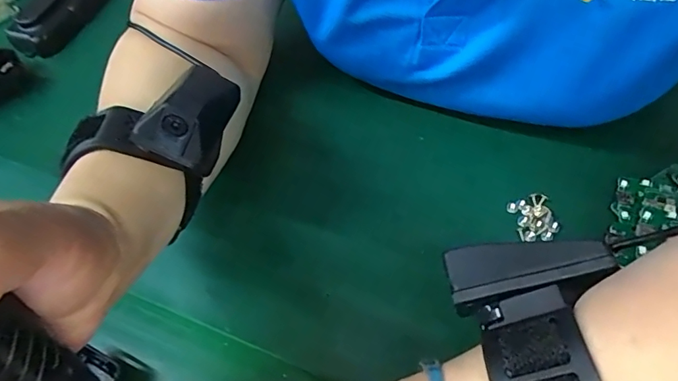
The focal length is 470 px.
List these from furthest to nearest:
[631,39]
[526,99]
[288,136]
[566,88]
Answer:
[288,136], [526,99], [566,88], [631,39]

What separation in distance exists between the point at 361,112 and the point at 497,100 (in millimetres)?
112

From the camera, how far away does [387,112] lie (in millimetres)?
369

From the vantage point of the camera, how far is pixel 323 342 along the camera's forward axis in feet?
0.90

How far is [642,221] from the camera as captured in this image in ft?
0.89

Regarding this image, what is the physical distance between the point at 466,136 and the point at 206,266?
0.20 meters

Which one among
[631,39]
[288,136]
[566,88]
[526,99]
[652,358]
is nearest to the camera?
[652,358]

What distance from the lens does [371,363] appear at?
0.861 feet

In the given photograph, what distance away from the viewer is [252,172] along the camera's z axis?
1.124 feet

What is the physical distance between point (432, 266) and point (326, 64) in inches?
7.43

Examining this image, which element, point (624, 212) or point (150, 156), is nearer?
point (150, 156)

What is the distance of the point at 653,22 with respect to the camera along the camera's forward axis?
0.681ft

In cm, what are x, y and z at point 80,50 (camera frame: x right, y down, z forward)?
(-23.6, -12.9, 43.7)

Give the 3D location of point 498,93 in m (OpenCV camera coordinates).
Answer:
(0.102, -0.062, 0.292)

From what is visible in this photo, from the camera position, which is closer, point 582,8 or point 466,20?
point 582,8

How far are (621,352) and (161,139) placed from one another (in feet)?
0.65

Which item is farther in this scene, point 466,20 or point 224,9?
point 224,9

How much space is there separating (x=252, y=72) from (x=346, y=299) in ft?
0.58

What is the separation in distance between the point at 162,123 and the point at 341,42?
5.35 inches

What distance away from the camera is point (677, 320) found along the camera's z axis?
5.80 inches

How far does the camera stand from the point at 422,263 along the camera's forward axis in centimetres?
29.3

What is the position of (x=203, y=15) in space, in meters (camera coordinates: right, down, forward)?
(-0.088, -0.115, 0.307)

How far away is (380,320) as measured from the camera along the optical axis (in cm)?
27.5
